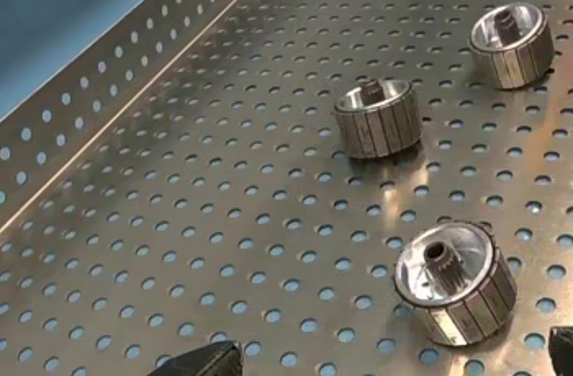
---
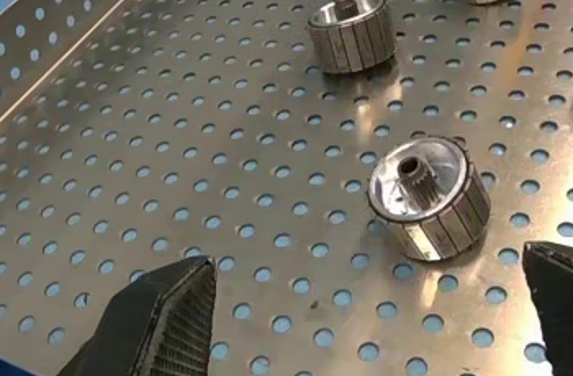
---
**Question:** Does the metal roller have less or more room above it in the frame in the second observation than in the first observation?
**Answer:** less

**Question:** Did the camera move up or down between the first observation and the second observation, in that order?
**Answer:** down

